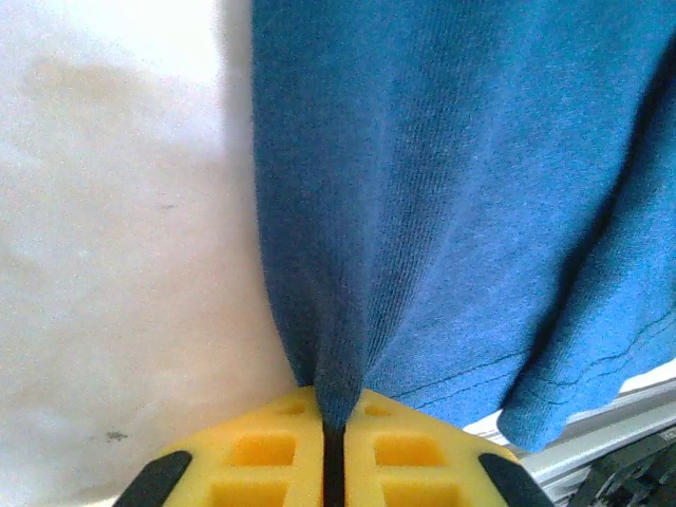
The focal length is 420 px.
camera range to the surface at (433, 135)	7.6 cm
camera range to the surface at (303, 462)	6.3 cm
camera range to the surface at (191, 258)	6.6 cm
camera range to the surface at (555, 219)	11.1 cm
camera range to the surface at (284, 97)	6.1 cm
